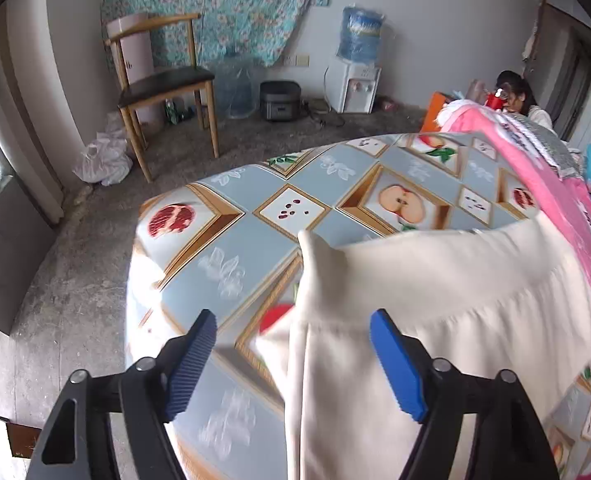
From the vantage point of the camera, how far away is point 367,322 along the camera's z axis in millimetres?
187

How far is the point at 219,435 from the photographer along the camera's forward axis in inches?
5.94

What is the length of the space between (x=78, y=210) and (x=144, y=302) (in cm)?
116.1

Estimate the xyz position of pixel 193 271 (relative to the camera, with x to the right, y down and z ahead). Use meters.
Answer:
(-0.104, 0.032, 0.242)

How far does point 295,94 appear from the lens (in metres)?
1.255

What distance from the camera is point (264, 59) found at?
129.4 centimetres

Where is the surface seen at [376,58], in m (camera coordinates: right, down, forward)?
(0.526, -1.184, 1.283)

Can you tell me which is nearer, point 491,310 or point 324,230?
point 491,310

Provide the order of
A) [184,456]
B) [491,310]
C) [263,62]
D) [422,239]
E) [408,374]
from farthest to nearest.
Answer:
1. [263,62]
2. [422,239]
3. [491,310]
4. [184,456]
5. [408,374]

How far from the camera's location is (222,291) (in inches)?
9.10

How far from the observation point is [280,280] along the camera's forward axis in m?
0.244

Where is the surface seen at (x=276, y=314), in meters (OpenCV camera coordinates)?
(-0.017, 0.067, 0.222)

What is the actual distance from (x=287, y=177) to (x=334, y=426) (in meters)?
0.293

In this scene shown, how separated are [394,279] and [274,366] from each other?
0.423ft

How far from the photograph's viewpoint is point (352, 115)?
1.539m

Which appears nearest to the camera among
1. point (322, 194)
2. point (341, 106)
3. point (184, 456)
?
point (184, 456)

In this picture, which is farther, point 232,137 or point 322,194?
point 232,137

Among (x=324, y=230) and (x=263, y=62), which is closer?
(x=324, y=230)

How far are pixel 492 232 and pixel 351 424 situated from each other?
277 millimetres

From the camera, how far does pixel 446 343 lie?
0.178 m

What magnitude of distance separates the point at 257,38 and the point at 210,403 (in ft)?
5.718

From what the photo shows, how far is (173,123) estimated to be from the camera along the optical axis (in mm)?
1370

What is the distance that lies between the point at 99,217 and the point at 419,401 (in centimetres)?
125.2
